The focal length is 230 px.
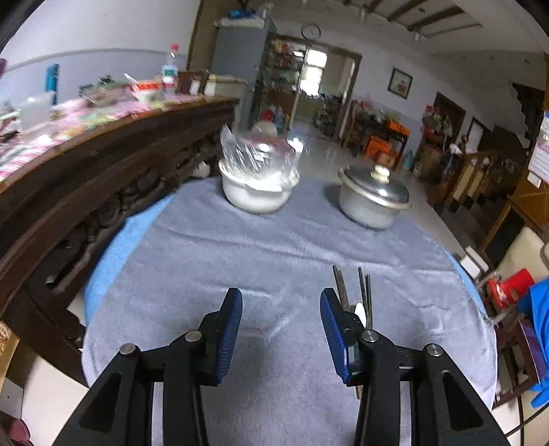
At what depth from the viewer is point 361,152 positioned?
4.05m

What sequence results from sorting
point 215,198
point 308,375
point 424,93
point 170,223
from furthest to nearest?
point 424,93
point 215,198
point 170,223
point 308,375

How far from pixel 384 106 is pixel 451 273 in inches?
178.72

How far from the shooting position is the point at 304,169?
8.355 feet

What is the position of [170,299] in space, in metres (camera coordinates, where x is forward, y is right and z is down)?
(0.277, -0.147, 0.105)

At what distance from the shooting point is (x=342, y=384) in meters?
0.22

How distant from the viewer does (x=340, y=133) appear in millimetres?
4275

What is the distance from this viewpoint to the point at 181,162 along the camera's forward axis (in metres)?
0.56

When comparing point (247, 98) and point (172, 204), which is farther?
point (247, 98)

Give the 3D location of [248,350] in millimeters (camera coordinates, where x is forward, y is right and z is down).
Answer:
(245, -33, 157)

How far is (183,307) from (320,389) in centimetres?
21.0

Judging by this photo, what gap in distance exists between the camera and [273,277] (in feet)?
1.16

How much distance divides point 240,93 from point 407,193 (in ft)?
7.08

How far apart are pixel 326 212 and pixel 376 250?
164 millimetres

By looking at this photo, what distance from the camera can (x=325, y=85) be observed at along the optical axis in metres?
3.99

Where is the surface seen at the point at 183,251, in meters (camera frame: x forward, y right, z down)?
(0.357, -0.155, 0.046)

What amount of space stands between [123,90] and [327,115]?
15.240ft

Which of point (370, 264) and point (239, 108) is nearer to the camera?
point (370, 264)

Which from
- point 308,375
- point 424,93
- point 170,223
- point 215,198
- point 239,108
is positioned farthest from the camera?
point 424,93

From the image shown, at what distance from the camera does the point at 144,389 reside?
0.05 m

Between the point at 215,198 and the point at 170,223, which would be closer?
the point at 170,223

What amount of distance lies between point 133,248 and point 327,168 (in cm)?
273.7

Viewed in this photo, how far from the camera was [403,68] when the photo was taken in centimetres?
320.7
